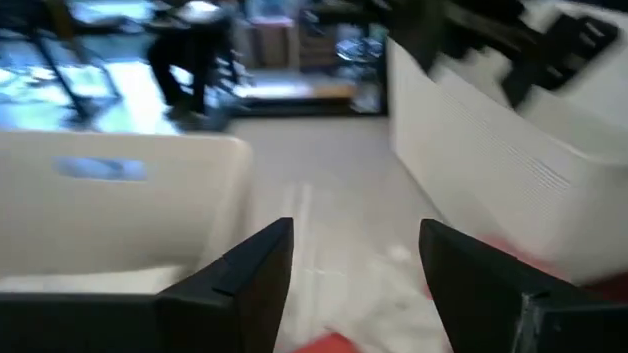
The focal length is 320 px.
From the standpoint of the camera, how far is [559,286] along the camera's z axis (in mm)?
62

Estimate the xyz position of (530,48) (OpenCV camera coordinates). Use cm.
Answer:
(14.9, -8.8, 22.0)

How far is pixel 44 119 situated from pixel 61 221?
3.13m

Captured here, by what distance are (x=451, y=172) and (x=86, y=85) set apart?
3585 mm

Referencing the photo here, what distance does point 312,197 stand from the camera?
53.4cm

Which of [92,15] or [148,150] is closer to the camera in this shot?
[148,150]

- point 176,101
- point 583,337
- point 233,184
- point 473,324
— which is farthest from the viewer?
point 176,101

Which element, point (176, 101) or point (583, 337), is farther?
point (176, 101)

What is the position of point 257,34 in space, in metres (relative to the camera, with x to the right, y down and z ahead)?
(-0.543, -1.364, 3.120)

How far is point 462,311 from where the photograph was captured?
2.96 inches

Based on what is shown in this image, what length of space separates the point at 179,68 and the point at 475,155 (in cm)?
282.0

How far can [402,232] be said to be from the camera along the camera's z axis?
1.515 ft

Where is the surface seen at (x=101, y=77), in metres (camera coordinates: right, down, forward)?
(-2.025, -0.943, 3.087)

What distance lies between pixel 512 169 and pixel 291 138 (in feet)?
1.48

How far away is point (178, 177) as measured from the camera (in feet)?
0.98

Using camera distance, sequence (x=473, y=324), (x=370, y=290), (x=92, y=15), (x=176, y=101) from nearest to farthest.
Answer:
1. (x=473, y=324)
2. (x=370, y=290)
3. (x=92, y=15)
4. (x=176, y=101)

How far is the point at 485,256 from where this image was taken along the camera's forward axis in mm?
75

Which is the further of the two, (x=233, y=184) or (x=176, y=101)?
(x=176, y=101)

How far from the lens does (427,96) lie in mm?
424

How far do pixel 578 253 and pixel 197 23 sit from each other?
2.07m

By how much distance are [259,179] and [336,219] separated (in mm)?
170

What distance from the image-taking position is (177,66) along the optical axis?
8.812 ft

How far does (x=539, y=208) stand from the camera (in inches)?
10.80
